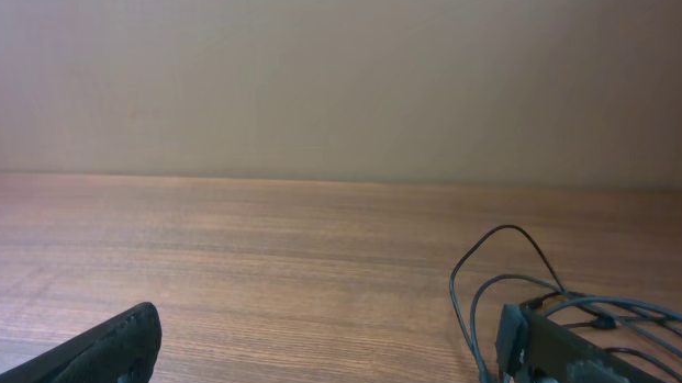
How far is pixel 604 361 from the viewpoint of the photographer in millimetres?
65

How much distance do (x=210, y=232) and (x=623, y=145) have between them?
0.657 metres

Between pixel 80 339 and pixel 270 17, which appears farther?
pixel 270 17

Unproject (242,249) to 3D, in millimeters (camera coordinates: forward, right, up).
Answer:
(448, -125, -74)

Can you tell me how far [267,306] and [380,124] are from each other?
0.362 meters

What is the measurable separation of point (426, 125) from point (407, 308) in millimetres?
339

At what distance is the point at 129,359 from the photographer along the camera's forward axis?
3.14 inches

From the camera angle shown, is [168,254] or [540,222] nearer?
[168,254]

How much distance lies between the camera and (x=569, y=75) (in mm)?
541

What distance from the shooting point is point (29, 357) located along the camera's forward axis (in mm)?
304

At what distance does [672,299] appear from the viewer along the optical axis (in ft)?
1.192

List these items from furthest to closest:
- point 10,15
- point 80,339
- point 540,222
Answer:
point 10,15 → point 540,222 → point 80,339

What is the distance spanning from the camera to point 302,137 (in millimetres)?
625

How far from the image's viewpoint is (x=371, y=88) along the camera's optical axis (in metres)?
0.576

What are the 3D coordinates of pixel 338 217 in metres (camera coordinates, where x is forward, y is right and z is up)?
(0.523, -0.004, -0.039)

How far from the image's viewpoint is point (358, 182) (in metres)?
0.635

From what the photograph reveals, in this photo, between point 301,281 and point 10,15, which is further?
point 10,15

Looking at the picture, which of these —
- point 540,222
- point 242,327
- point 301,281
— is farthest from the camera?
point 540,222

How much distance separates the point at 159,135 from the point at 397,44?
0.449 m

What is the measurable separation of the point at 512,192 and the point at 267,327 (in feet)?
1.488

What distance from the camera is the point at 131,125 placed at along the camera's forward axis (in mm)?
645

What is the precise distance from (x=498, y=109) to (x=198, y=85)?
0.498 meters

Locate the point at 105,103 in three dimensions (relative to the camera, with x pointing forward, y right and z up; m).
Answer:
(0.630, -0.425, 0.159)
